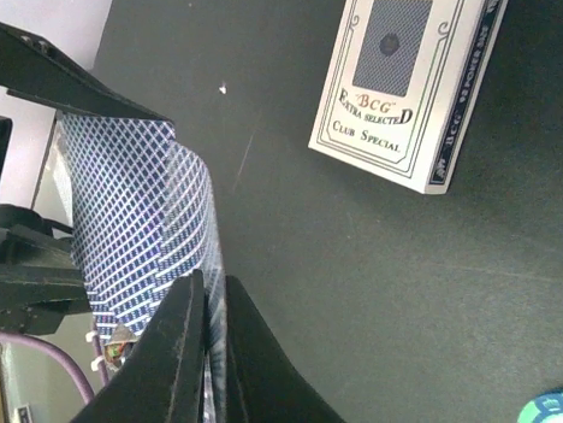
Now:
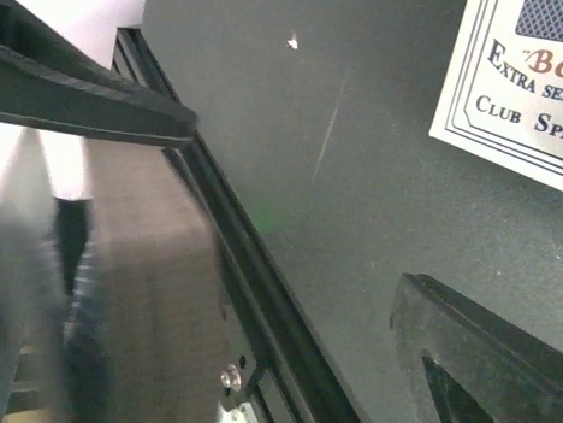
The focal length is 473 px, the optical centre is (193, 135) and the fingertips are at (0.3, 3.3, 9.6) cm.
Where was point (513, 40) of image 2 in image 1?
[351, 88]
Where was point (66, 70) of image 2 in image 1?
[99, 88]
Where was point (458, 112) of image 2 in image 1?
[324, 131]
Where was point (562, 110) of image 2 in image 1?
[373, 127]
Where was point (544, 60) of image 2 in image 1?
[365, 100]
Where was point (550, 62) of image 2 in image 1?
[367, 101]
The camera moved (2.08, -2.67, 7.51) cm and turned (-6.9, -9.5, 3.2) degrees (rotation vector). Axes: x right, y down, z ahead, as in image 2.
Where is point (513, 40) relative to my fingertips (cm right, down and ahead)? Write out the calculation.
In image 1: (351, 88)
Lens distortion: small
Without the rotation = (351, 88) rotated by (6.9, 9.5, -3.2) degrees = (444, 12)
Parallax in x = 444 - 513 = -69 px
Pixels from centre = 444 - 193 = 251 px
Depth = (focal length * move right - pixels from centre * move ahead) / parallax = (473 * 2.08 - 251 * 7.51) / (-69) = (983.84 - 1885.01) / (-69) = -901.17 / (-69) = 13.1 cm
Right of the camera ≈ 9.0 cm
Down from the camera ≈ -2.7 cm
Offset = (right, down, depth) - fingertips = (9.0, -2.7, 13.1) - (0.3, 3.3, 9.6) = (8.7, -6.0, 3.5) cm
Between the fingers? no
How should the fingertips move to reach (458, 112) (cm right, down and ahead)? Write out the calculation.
In image 1: (324, 131)
Lens distortion: small
Without the rotation = (324, 131) rotated by (6.9, 9.5, -3.2) degrees = (413, 61)
Parallax in y = 61 - 112 = -51 px
Pixels from centre = 61 - 135 = -74 px
Depth = (focal length * move down - pixels from centre * move ahead) / parallax = (473 * (-2.67) - (-74) * 7.51) / (-51) = (-1262.91 - (-555.74)) / (-51) = -707.17 / (-51) = 13.9 cm
Right of the camera = (x - centre x) * depth / focal length = (458 - 193) * 13.9 / 473 = 7.8 cm
Down from the camera = (y - centre y) * depth / focal length = (112 - 135) * 13.9 / 473 = -0.7 cm
Offset = (right, down, depth) - fingertips = (7.8, -0.7, 13.9) - (0.3, 3.3, 9.6) = (7.5, -4.0, 4.3) cm
Between the fingers? no
